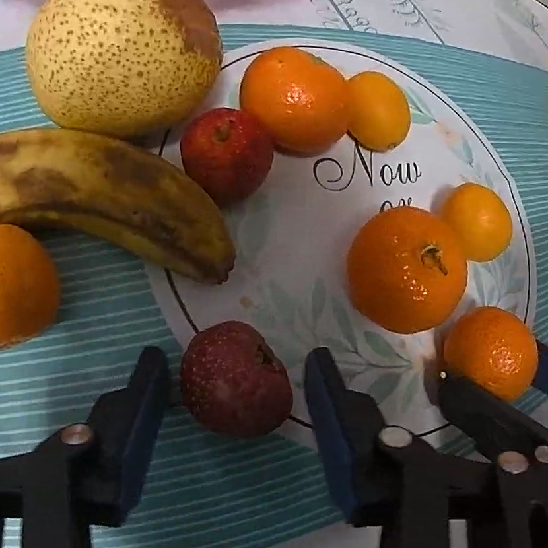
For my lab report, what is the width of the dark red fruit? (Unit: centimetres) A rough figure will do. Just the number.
3
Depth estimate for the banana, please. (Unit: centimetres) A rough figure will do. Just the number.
11
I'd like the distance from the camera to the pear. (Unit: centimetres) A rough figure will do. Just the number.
10
